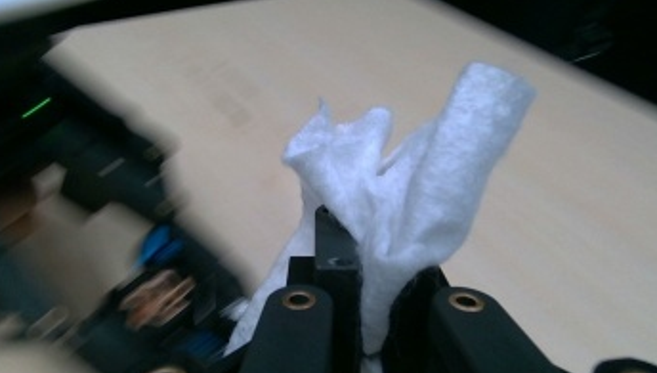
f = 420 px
**Question:** Which is closer to the camera if you compare the car located at (161, 291) and the crumpled white wipe located at (409, 186)?
1. the crumpled white wipe 2. the car
**Answer:** 1. the crumpled white wipe

**Question:** Which is closer to the camera if you compare the point at (493, 178) and the point at (111, 266)?
1. the point at (493, 178) 2. the point at (111, 266)
**Answer:** 2. the point at (111, 266)

**Question:** Which is closer to the camera if you compare the point at (132, 90) and the point at (516, 264)?
1. the point at (132, 90) 2. the point at (516, 264)
**Answer:** 2. the point at (516, 264)

